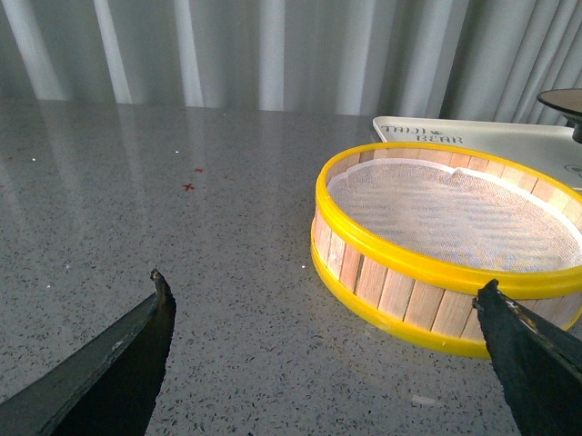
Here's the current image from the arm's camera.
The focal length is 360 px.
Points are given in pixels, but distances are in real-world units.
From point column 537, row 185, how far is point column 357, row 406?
about 27.0 cm

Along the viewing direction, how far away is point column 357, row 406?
about 19.8 cm

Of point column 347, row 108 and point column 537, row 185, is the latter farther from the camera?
no

